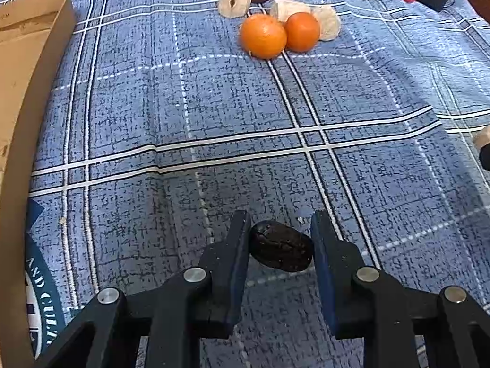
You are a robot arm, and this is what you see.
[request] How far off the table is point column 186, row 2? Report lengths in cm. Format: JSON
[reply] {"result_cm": 0.0}
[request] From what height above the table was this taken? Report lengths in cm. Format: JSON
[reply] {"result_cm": 15.2}
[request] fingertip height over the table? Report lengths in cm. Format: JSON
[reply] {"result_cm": 2.5}
